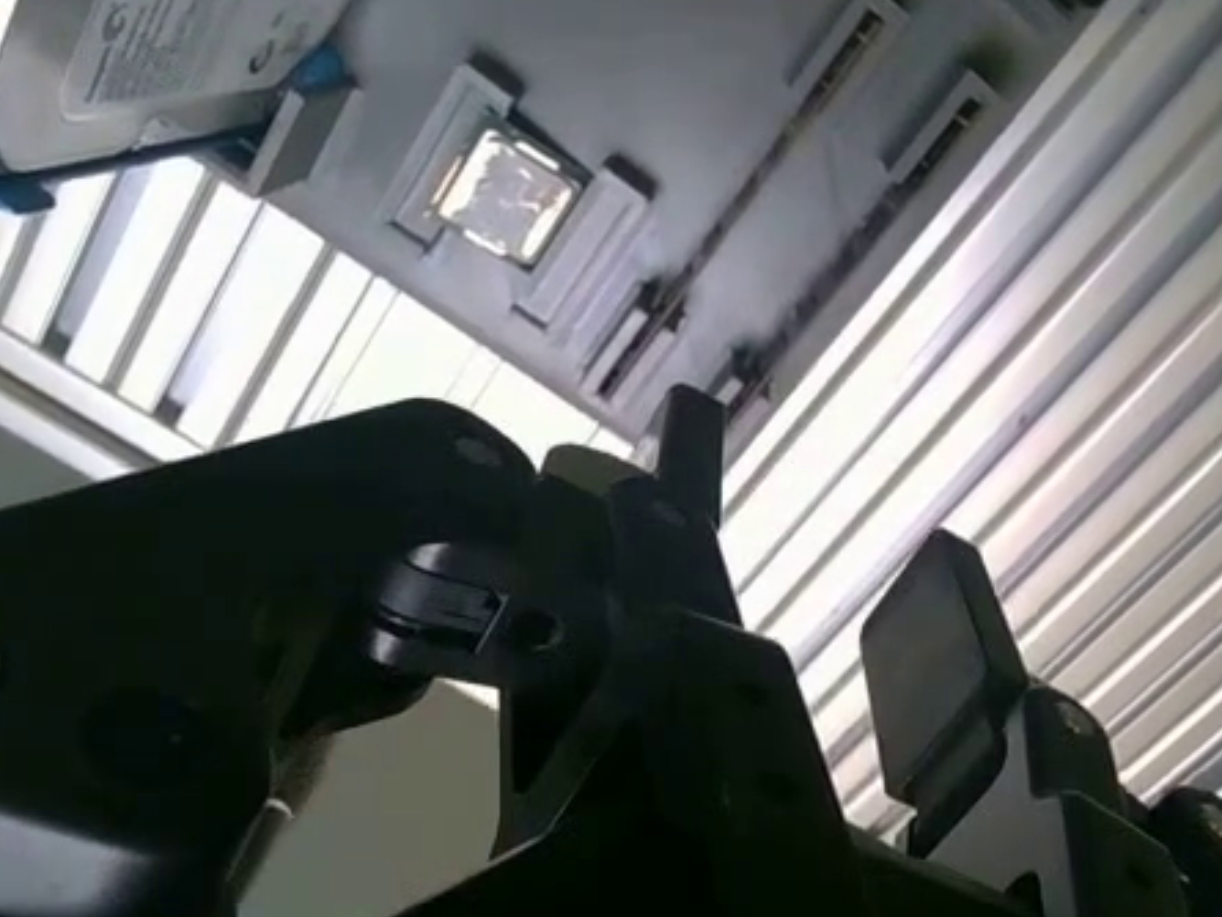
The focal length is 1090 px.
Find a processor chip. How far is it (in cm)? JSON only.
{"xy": [509, 196], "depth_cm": 32.2}
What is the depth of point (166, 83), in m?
0.237
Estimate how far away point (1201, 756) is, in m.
0.441
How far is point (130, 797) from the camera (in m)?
0.063
